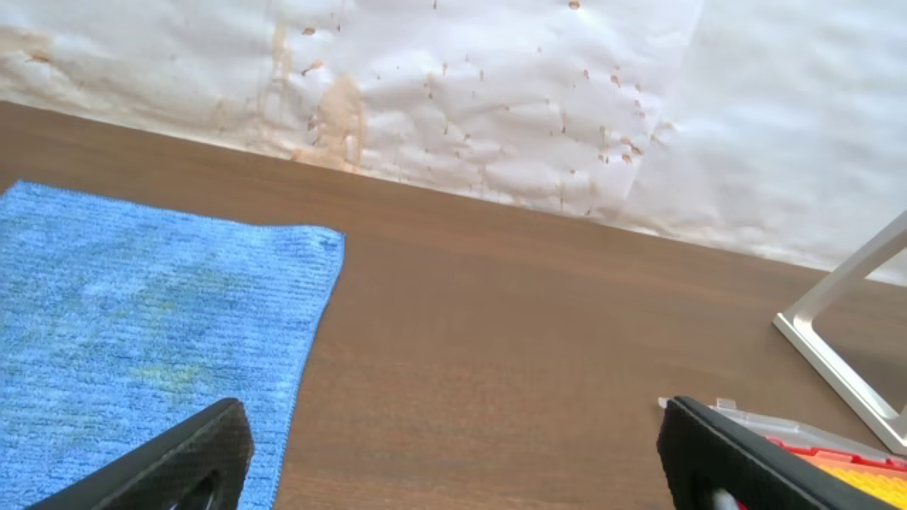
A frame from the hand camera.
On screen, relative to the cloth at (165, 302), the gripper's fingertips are lower.
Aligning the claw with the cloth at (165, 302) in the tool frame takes 21.8 centimeters left and 10.6 centimeters down.
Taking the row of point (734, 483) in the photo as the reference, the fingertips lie above it.
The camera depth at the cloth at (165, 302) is 33.6 centimeters.
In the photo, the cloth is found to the left of the gripper.
